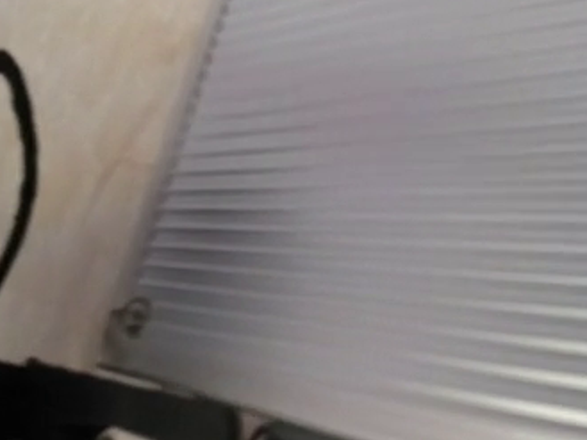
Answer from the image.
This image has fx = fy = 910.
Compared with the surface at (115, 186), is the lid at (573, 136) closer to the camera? yes
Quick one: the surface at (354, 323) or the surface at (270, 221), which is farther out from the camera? the surface at (270, 221)
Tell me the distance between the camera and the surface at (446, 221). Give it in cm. about 15.6 cm
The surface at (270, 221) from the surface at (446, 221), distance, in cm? about 4.9 cm
